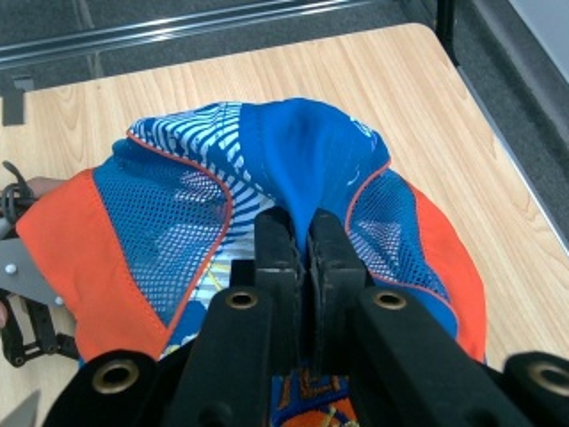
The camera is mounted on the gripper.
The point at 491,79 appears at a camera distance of 53.3 inches.
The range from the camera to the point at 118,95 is 16.4 inches.
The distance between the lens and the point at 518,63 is 54.3 inches.
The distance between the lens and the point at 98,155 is 15.2 inches.
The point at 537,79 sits 53.4 inches from the camera.
